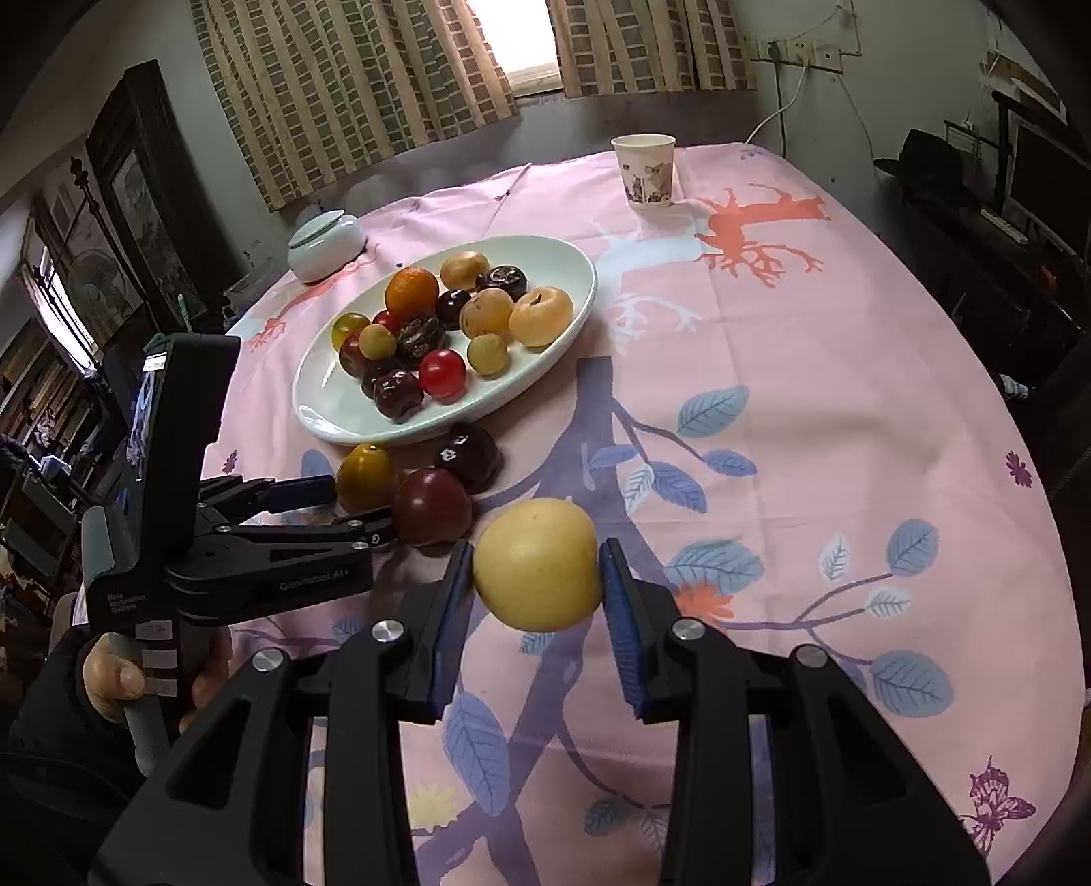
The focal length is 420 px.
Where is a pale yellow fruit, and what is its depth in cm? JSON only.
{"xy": [539, 563], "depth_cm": 10.5}
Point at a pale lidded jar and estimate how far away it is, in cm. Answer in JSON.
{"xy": [326, 242], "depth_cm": 53.5}
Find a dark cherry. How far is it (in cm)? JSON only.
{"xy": [471, 454], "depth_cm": 21.7}
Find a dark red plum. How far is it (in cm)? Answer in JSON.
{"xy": [431, 505], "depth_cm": 18.9}
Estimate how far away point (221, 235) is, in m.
1.205
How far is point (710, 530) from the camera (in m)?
0.175
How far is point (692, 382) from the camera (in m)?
0.228
